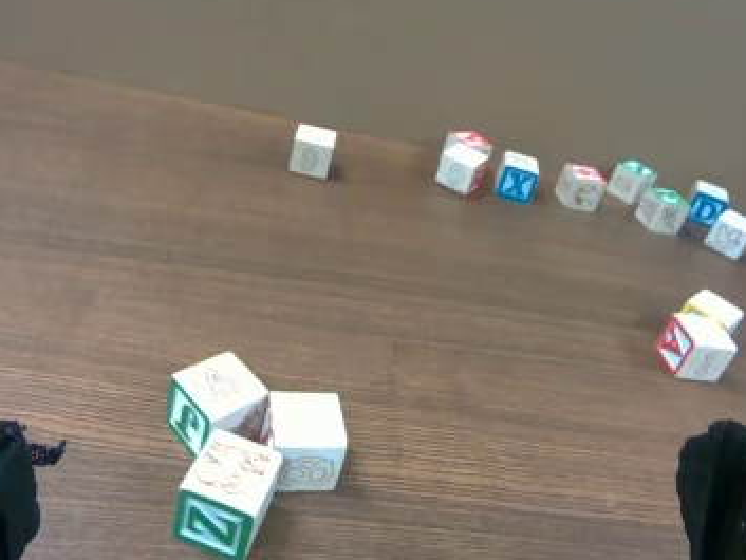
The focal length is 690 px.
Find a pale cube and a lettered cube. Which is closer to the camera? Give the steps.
Pale cube: pixel (315, 140), depth ≈ 51.8 cm
Lettered cube: pixel (696, 349), depth ≈ 41.1 cm
Comparison: 41.1 < 51.8
Answer: lettered cube
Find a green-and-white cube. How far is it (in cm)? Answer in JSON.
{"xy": [635, 178], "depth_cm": 62.3}
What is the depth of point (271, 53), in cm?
59.0
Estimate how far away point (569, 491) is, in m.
0.33
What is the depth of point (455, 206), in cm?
54.6
